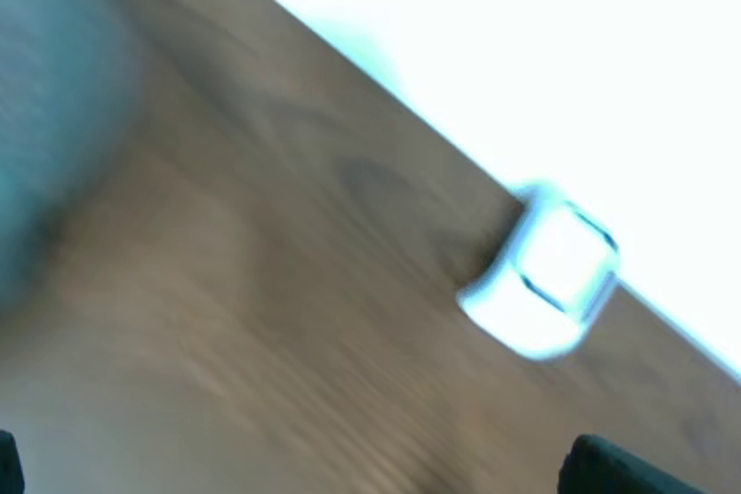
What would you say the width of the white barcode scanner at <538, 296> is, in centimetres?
9.9 centimetres

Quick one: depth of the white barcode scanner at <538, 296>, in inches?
19.3 inches

